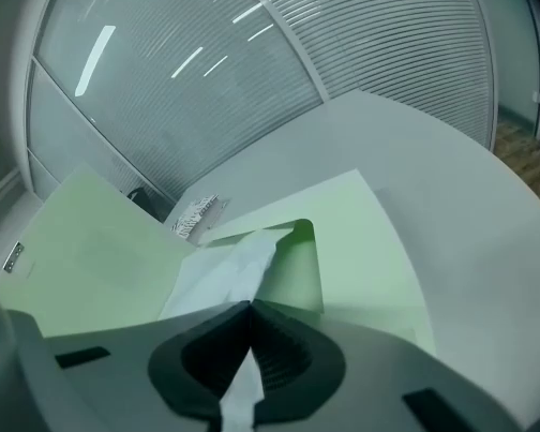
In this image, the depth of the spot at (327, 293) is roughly 10.0 cm.
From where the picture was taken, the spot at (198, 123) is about 67.2 cm away.
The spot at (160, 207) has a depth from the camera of 105.4 cm.
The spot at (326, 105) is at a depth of 55.2 cm.
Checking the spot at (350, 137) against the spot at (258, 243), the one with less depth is the spot at (258, 243).
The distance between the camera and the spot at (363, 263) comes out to 10.1 cm.
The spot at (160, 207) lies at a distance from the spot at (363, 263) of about 130.4 cm.
